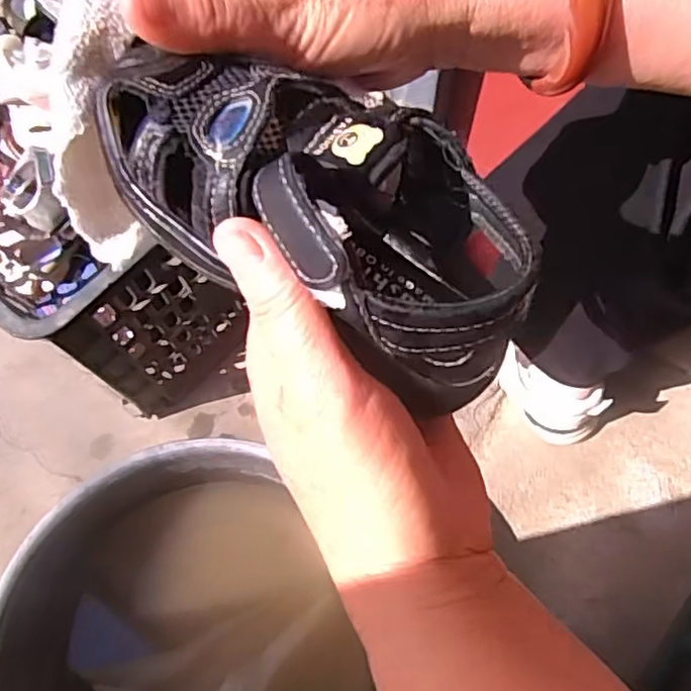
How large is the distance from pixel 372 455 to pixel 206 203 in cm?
8.4

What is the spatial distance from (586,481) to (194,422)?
442 mm

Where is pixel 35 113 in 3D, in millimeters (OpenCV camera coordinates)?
(-300, -225, 632)

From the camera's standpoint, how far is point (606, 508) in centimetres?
69.9

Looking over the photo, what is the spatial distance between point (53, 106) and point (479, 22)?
527 millimetres

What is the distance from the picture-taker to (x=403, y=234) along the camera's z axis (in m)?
0.22

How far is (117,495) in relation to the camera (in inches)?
24.17

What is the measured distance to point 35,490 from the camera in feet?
2.39

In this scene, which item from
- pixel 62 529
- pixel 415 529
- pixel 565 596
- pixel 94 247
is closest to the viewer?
pixel 415 529

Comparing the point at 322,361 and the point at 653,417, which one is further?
the point at 653,417

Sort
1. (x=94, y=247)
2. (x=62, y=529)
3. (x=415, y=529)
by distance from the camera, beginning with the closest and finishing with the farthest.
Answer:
(x=415, y=529) → (x=94, y=247) → (x=62, y=529)

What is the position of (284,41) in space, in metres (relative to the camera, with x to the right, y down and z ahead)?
(-0.020, -0.101, 0.217)

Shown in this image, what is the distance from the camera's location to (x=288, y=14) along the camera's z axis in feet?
0.70

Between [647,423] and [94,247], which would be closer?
[94,247]

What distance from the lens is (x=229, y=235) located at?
178 millimetres

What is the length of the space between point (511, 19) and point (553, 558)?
23.12 inches

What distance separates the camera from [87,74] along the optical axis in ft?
0.70

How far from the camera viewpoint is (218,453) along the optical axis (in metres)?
0.62

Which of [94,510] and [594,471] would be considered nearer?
[94,510]

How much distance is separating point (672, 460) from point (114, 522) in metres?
0.60

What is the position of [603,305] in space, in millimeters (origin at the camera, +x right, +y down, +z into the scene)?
(180, -28, 452)

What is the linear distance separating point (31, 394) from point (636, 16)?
0.72 m

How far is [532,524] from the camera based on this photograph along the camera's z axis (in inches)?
27.37
